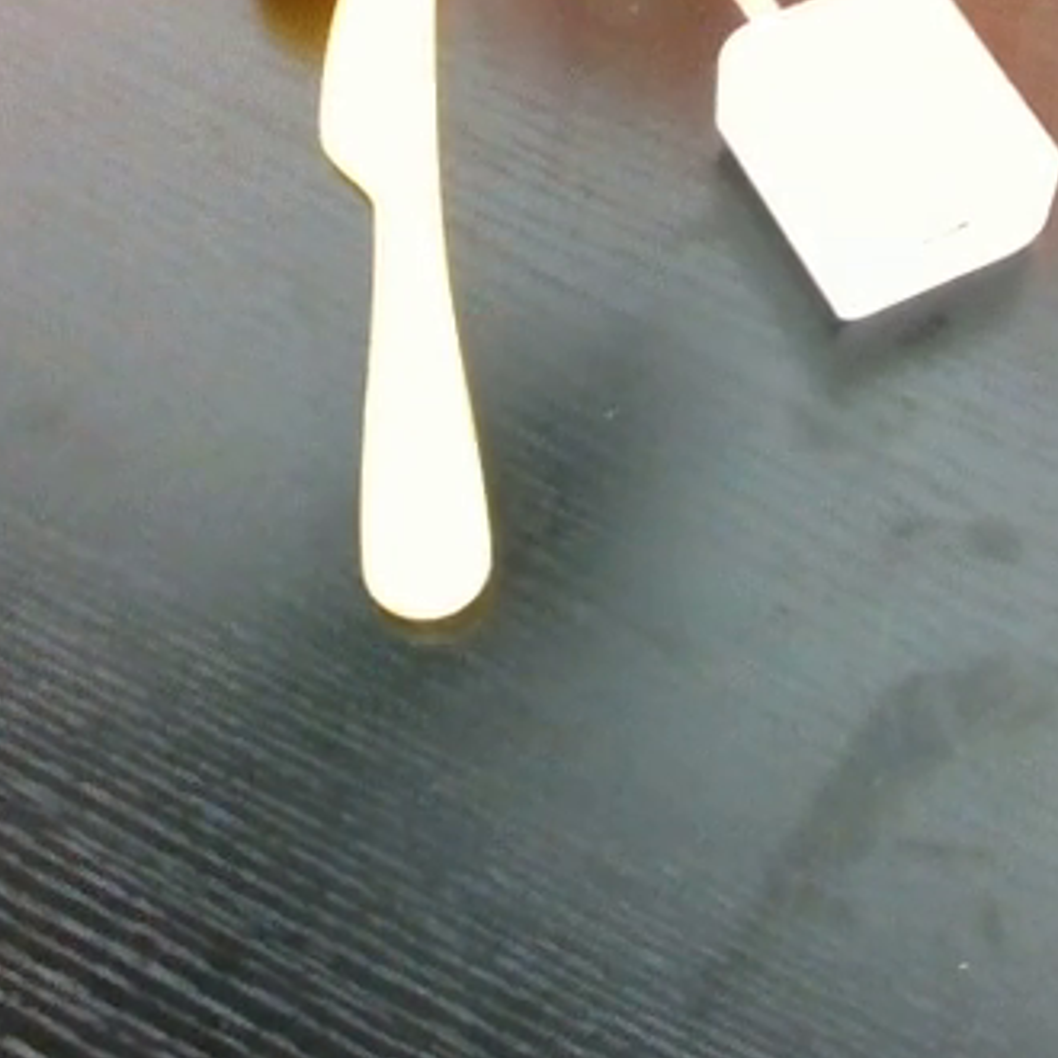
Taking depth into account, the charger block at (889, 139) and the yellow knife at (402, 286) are 10 cm apart.
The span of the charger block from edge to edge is 5 cm.
